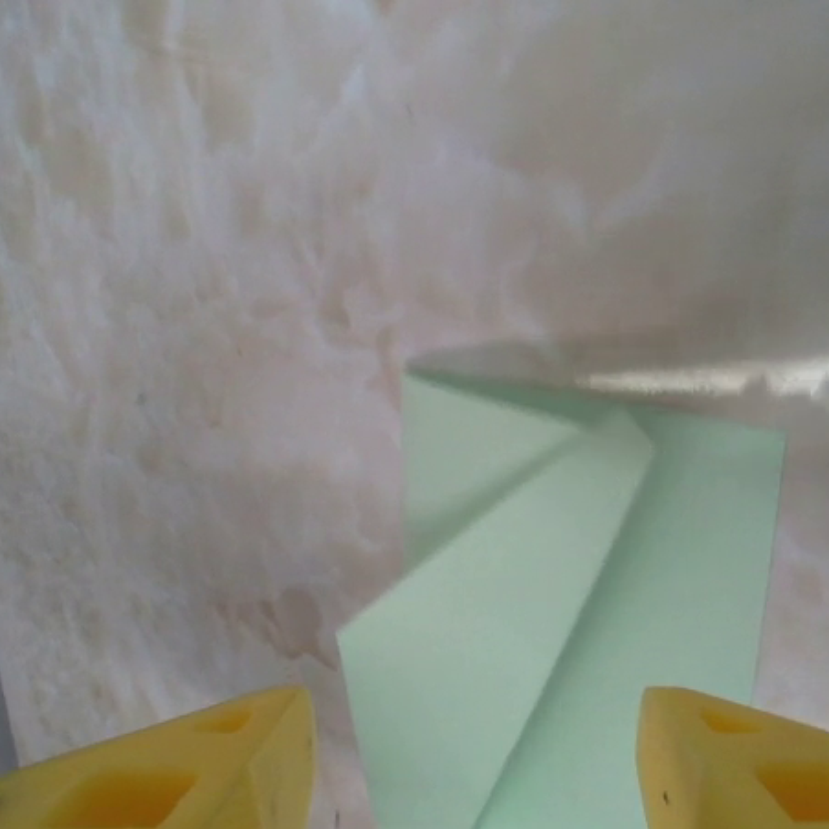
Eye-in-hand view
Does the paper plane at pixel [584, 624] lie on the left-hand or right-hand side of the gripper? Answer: right
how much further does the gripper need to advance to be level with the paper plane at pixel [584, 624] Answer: 54 millimetres
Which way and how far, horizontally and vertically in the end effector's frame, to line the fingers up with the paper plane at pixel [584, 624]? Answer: 23 millimetres right, then 29 millimetres down
